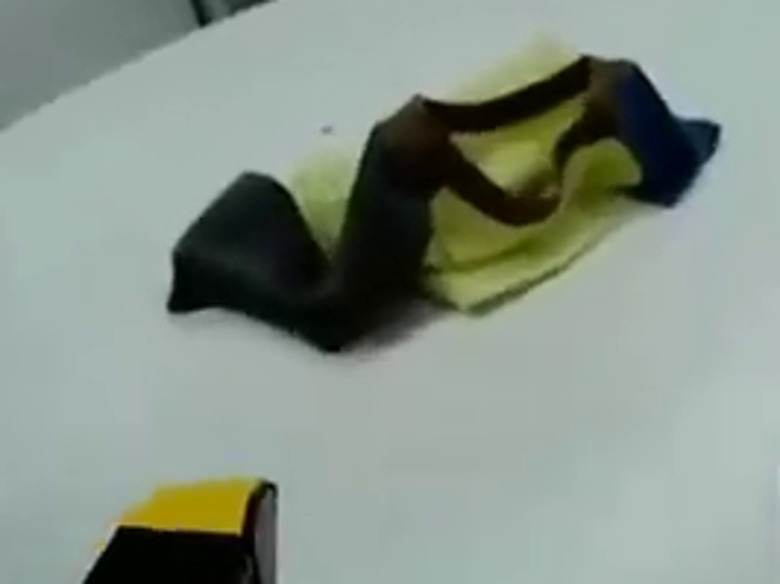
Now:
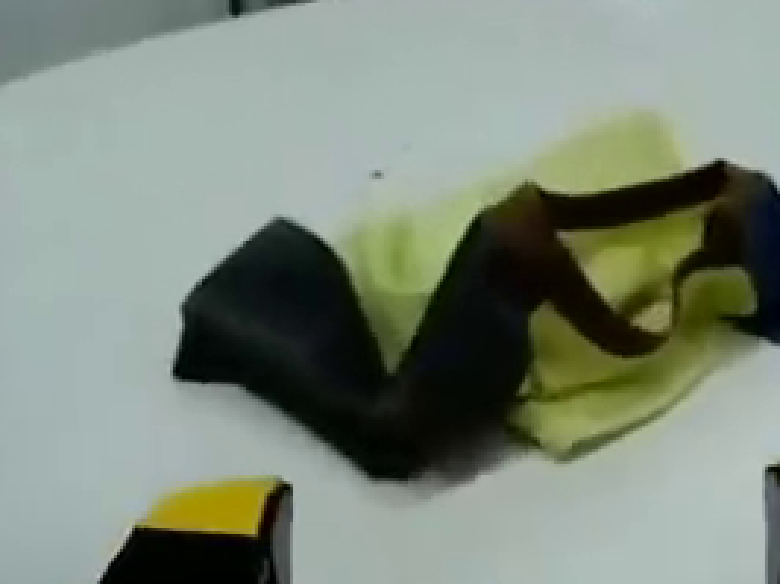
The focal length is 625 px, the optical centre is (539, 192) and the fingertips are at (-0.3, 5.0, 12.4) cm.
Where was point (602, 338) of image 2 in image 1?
[499, 214]
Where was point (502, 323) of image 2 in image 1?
[405, 209]
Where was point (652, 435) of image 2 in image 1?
[553, 289]
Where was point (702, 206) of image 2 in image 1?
[579, 97]
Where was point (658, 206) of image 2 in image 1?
[543, 105]
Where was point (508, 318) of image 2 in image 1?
[411, 206]
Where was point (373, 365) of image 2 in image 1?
[318, 263]
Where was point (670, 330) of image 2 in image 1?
[556, 199]
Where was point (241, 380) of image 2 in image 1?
[222, 302]
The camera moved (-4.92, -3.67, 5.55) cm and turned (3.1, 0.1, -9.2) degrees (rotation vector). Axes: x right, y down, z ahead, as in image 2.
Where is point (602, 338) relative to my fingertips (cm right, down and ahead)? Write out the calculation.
Same point in image 1: (499, 214)
Lens distortion: small
With the camera's turn undone = (499, 214) rotated by (-3.1, -0.1, 9.2) degrees = (492, 241)
Disparity in x = 492 - 602 = -110 px
Pixels from centre = 492 - 539 = -47 px
Depth = (focal length · move right - pixels from centre · move ahead) / disparity = (625 · (-4.92) - (-47) · 5.55) / (-110) = (-3075 - (-260.85)) / (-110) = -2814.15 / (-110) = 25.6 cm
Right of the camera = (x - centre x) · depth / focal length = (602 - 539) · 25.6 / 625 = 2.6 cm
Down from the camera = (y - centre y) · depth / focal length = (338 - 192) · 25.6 / 625 = 6.0 cm
Offset = (right, down, depth) - fingertips = (2.6, 6.0, 25.6) - (-0.3, 5.0, 12.4) = (2.9, 1.0, 13.2) cm
If I closed now, would that point be between the fingertips? no
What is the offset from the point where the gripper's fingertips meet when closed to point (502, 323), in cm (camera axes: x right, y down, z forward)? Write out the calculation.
Same point in image 1: (405, 209)
Lens distortion: small
With the camera's turn undone = (405, 209) rotated by (-3.1, -0.1, 9.2) degrees = (400, 221)
Disparity in x = 400 - 502 = -102 px
Pixels from centre = 400 - 539 = -139 px
Depth = (focal length · move right - pixels from centre · move ahead) / disparity = (625 · (-4.92) - (-139) · 5.55) / (-102) = (-3075 - (-771.45)) / (-102) = -2303.55 / (-102) = 22.6 cm
Right of the camera = (x - centre x) · depth / focal length = (502 - 539) · 22.6 / 625 = -1.3 cm
Down from the camera = (y - centre y) · depth / focal length = (323 - 192) · 22.6 / 625 = 4.7 cm
Offset = (right, down, depth) - fingertips = (-1.3, 4.7, 22.6) - (-0.3, 5.0, 12.4) = (-1.0, -0.3, 10.2) cm
If I closed now, would that point be between the fingertips? no
